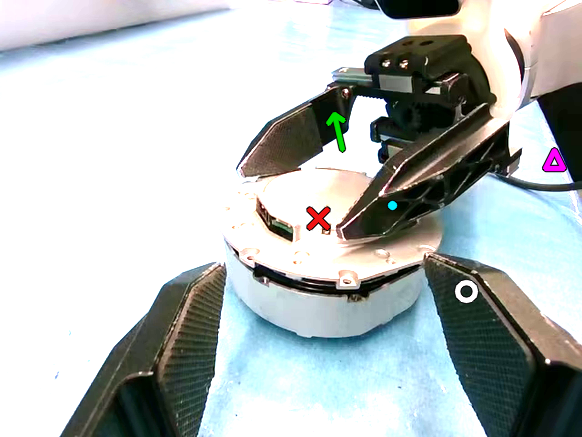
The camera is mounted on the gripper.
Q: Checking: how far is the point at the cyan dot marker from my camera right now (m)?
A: 0.120 m
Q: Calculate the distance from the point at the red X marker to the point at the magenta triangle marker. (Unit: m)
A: 0.248 m
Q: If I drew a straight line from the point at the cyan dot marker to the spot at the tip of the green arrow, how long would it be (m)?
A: 0.077 m
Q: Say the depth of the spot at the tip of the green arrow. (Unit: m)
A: 0.179 m
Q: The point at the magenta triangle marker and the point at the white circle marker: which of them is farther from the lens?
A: The point at the magenta triangle marker
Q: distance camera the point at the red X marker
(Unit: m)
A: 0.133 m
